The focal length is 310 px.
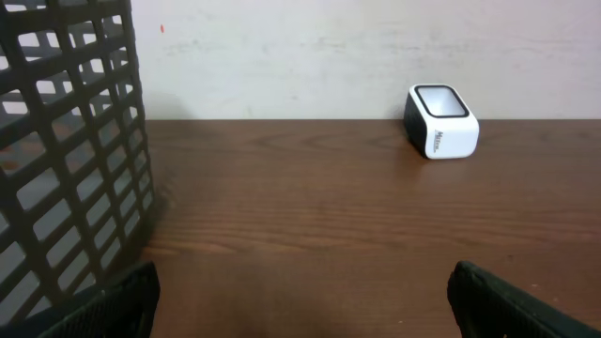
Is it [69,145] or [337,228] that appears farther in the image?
[337,228]

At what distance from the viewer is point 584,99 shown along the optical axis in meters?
0.628

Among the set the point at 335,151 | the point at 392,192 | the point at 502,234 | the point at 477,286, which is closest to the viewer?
the point at 477,286

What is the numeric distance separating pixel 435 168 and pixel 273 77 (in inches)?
12.84

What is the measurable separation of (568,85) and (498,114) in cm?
14.1

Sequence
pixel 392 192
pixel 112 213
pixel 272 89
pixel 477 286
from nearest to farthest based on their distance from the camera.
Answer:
pixel 477 286, pixel 112 213, pixel 392 192, pixel 272 89

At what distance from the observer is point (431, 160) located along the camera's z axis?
1.604 ft

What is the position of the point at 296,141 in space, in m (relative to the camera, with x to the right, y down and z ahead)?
(-0.011, -0.050, 0.540)

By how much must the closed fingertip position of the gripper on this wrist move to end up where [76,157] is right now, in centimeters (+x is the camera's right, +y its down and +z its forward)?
(-14.8, -4.2, 10.3)

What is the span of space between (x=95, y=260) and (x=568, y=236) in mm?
481

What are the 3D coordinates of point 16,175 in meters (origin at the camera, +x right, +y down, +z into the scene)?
(-0.147, 0.003, 0.155)

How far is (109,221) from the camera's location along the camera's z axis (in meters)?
0.242

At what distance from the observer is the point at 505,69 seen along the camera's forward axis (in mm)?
586

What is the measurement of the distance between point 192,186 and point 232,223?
0.332 feet

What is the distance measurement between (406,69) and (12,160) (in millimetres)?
574

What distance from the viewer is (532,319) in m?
0.062

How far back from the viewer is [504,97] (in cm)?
61.6

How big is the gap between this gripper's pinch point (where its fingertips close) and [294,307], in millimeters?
196

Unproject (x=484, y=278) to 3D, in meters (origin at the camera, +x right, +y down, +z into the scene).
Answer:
(0.047, 0.028, 0.078)

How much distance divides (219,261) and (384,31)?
46.8 centimetres

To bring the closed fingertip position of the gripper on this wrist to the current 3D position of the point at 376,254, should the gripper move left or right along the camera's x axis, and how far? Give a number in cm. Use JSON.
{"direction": "right", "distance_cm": 7.9}

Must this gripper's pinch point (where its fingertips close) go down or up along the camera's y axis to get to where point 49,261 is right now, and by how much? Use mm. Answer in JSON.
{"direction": "down", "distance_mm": 22}

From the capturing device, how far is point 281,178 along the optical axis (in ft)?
1.442

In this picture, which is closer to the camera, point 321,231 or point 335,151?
point 321,231

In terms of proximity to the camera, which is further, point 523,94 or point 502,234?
point 523,94

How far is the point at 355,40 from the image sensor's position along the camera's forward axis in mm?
544

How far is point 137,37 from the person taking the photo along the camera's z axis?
52.1 centimetres
